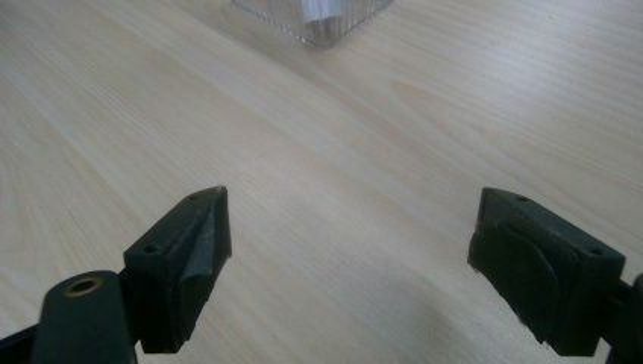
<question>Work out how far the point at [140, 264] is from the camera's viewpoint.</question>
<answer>~6 cm</answer>
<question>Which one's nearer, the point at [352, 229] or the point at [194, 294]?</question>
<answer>the point at [194, 294]</answer>
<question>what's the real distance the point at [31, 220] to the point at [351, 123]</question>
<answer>~17 cm</answer>
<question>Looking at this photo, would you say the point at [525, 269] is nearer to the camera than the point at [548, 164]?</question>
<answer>yes</answer>
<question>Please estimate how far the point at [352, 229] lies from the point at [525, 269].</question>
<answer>~8 cm</answer>
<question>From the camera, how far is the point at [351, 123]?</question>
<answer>~18 cm</answer>
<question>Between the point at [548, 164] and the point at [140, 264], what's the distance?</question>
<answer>~18 cm</answer>
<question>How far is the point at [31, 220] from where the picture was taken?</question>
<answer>~17 cm</answer>
